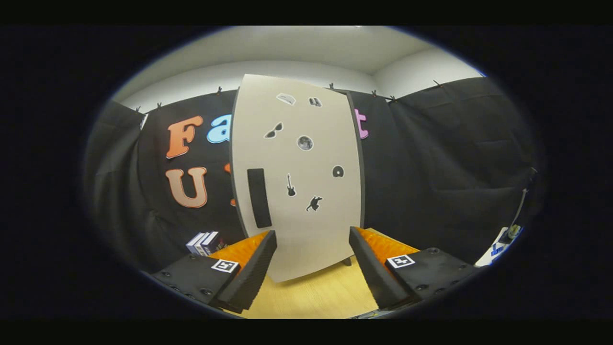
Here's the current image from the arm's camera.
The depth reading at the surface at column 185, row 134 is 74.6 cm.
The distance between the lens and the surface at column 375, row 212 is 105.8 cm.
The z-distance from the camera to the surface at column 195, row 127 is 76.6 cm.
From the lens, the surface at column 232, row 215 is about 82.4 cm away.
